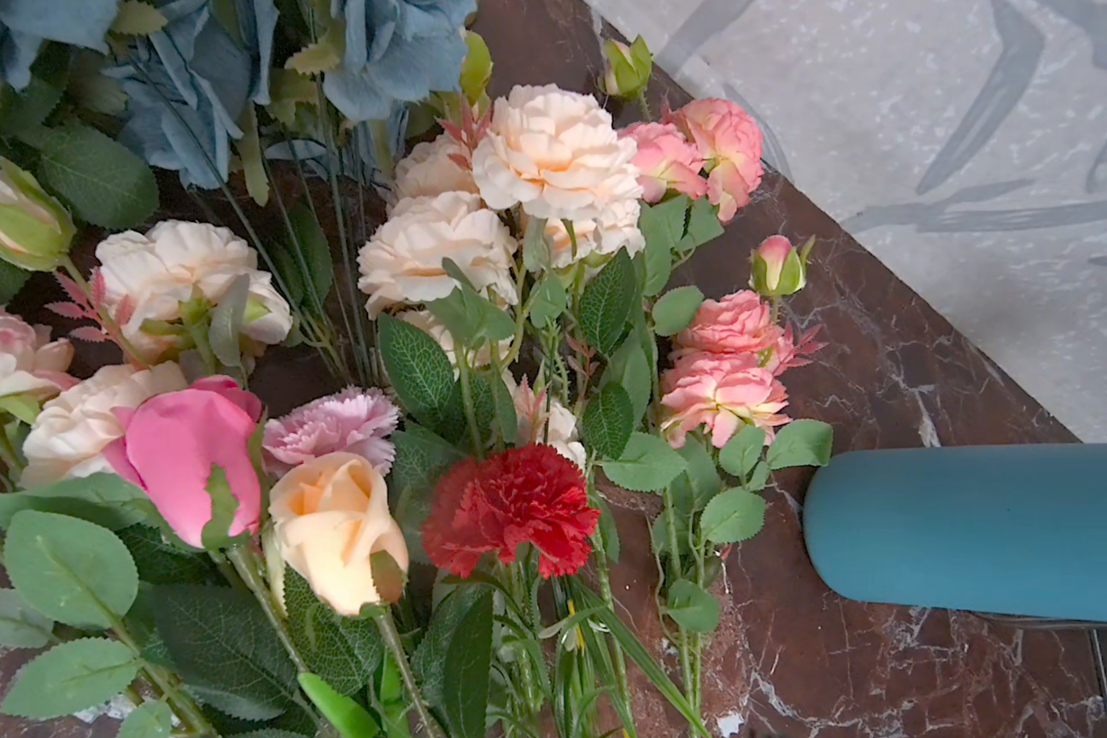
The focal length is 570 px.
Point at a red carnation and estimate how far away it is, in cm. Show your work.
Pixel: (512, 500)
Opposite edges: (432, 508), (597, 511)
Apparent size = √((597 − 432)² + (511 − 508)²) = 165 px
True size ≈ 6.8 cm
Depth = focal length × true size / apparent size = 570 × 6.8 / 165 = 23.5 cm
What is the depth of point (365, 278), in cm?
25.1
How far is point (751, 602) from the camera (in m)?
0.391
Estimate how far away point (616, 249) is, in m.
0.310
